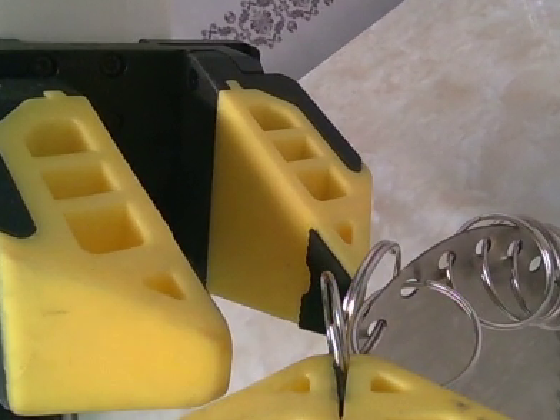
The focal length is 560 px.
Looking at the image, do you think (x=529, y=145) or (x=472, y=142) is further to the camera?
(x=472, y=142)

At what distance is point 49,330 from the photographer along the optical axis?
9.2 cm

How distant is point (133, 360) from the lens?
0.092 m

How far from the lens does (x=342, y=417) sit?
7.2 centimetres

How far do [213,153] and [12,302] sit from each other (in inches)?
2.55

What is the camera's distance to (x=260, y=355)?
0.430 meters

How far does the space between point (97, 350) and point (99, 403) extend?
0.011 meters

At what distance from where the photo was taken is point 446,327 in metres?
0.117

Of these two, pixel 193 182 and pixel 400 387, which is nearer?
pixel 400 387

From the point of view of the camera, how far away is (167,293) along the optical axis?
96 mm

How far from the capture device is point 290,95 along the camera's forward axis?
0.478 feet

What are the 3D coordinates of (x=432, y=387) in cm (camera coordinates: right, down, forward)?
(2.1, 2.5, 7.8)

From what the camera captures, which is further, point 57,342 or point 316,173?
point 316,173

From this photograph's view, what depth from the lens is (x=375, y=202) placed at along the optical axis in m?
0.473

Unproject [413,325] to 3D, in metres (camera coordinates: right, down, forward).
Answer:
(0.028, 0.024, 0.115)

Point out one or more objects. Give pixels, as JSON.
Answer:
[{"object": "keyring", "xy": [512, 340]}]
